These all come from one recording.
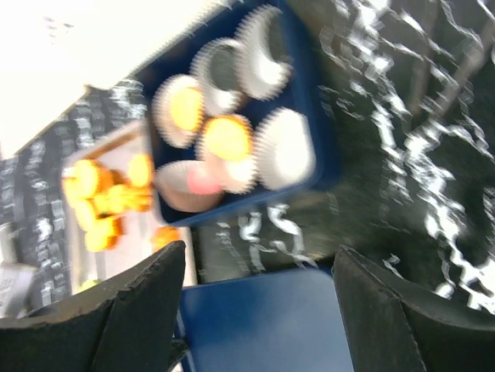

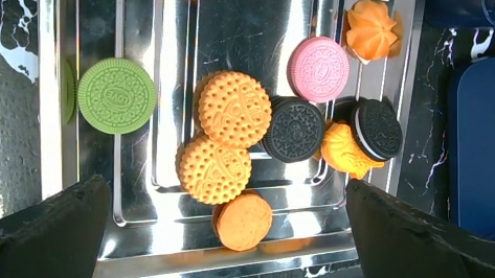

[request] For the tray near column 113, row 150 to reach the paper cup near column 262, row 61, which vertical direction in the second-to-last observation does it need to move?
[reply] up
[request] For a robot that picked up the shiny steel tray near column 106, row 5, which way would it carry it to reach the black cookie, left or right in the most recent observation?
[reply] right
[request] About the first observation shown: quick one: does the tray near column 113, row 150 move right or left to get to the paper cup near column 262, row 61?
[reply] right
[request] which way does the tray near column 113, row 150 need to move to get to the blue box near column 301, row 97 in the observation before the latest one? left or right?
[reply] right
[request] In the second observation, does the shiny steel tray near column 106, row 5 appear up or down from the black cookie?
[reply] up
